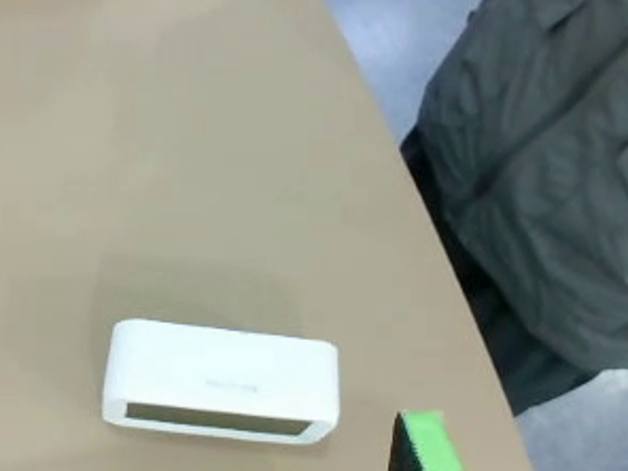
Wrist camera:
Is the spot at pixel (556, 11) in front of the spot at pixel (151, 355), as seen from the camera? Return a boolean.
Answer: False
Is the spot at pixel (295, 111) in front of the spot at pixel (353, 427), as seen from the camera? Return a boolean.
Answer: False
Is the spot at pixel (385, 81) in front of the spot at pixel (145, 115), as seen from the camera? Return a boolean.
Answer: False
